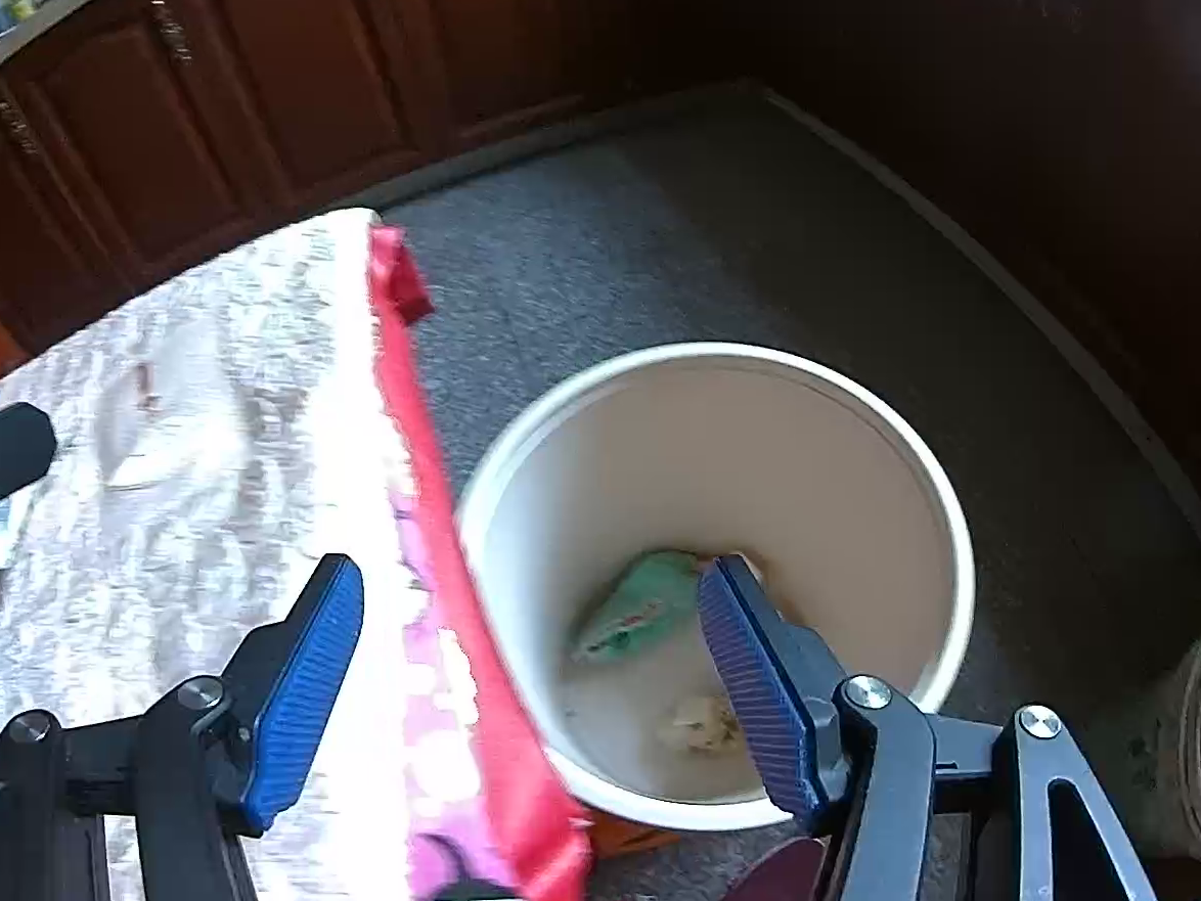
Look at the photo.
Operator: With respect to the cream round bin at (903, 455), is the crumpled beige scrap at (707, 724) on the right or the left as seen in the photo?
Robot: left
Operator: Work out the camera-relative left/right, up/down and forward/back move that takes the crumpled beige scrap at (707, 724) to the spot where the green wrapper at (635, 605) is. Give it in cm. Use signs: + is right and up and forward.
Robot: -5.5, 9.2, 4.8
Operator: In comparison to the cream round bin at (903, 455), how is the green wrapper at (635, 605) placed relative to the camera: closer or farther?
Robot: farther
